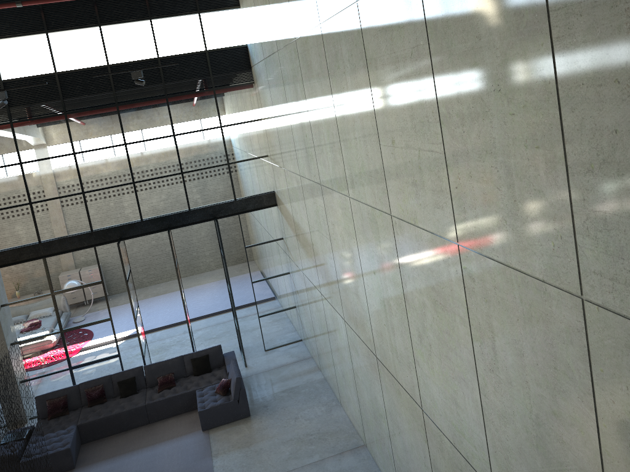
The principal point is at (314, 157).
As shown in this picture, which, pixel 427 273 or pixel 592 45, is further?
pixel 427 273

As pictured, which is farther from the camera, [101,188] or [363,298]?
[101,188]

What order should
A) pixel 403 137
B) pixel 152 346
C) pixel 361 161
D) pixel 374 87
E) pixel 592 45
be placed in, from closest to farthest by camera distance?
pixel 592 45 → pixel 403 137 → pixel 374 87 → pixel 361 161 → pixel 152 346

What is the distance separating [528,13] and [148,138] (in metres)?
10.4

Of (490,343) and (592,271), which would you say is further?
(490,343)

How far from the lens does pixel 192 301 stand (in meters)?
17.4

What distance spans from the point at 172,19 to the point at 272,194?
4631 mm

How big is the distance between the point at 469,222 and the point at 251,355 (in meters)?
10.3

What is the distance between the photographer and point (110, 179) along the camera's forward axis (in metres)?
12.1

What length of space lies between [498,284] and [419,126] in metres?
1.50

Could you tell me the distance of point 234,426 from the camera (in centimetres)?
1035

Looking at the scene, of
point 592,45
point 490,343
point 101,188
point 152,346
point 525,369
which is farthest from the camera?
point 152,346

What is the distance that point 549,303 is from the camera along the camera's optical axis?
3451 mm

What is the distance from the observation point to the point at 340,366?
9794 millimetres

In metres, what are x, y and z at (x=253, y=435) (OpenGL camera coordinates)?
(-1.14, -5.14, -9.97)

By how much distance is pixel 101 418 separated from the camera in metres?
10.7

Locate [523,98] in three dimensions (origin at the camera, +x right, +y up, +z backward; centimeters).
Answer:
(127, 36, -330)

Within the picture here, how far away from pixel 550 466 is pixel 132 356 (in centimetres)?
1270

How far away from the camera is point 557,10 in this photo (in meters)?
2.88

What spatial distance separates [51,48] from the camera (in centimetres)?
1155

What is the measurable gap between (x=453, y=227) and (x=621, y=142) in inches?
79.2

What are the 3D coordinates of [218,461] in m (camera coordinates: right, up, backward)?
(-1.68, -5.30, -9.41)

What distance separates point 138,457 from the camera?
9.89 m
